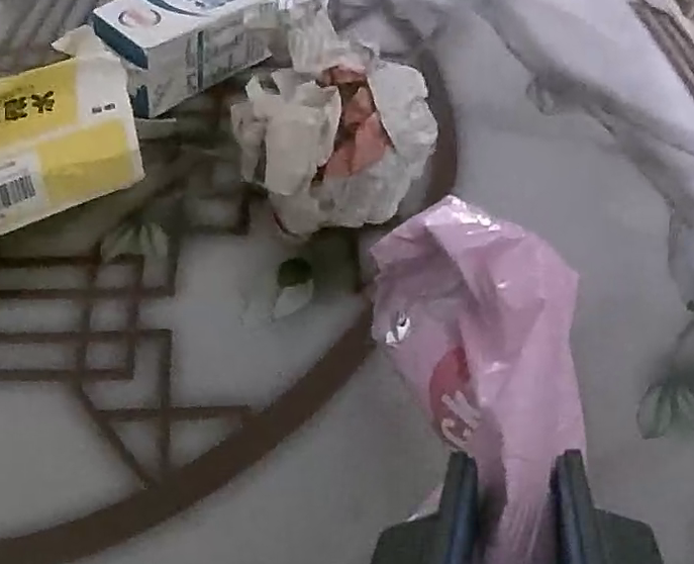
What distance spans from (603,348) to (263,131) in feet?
0.47

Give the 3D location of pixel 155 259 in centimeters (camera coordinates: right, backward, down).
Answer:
(-6.9, -21.4, -0.8)

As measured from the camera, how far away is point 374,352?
203 mm

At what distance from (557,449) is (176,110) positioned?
21.9 centimetres

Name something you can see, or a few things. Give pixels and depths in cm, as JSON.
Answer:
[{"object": "crumpled pink plastic bag", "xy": [492, 326], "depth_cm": 12.2}, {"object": "white-and-blue carton", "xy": [210, 22], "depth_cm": 24.5}]

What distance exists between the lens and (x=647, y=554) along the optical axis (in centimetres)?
7.8

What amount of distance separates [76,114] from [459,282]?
0.497 ft

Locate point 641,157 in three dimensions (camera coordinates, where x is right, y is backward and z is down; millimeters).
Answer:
(149, -290, -67)

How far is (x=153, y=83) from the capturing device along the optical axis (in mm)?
243

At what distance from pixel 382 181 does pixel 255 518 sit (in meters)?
0.12

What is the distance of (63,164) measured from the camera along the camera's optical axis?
0.634 feet

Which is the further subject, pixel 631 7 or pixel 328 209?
pixel 631 7

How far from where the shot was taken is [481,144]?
0.28 metres

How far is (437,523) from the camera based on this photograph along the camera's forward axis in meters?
0.09

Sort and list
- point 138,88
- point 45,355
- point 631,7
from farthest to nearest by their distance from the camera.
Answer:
point 631,7 → point 138,88 → point 45,355

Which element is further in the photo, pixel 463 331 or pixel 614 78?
pixel 614 78

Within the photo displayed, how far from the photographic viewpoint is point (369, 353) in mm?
203

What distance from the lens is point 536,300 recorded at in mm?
122
